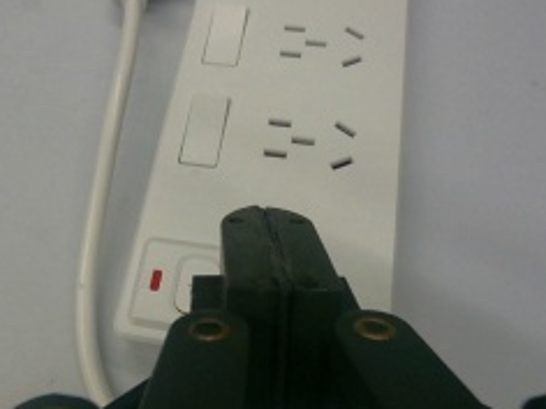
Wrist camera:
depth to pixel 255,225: 9.7 centimeters.
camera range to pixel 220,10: 20.3 centimeters.
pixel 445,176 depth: 20.3 centimeters.
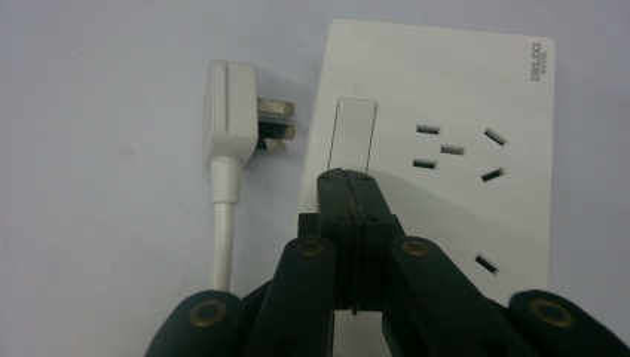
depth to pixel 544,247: 10.4 centimeters.
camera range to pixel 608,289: 12.1 centimeters.
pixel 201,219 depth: 14.1 centimeters.
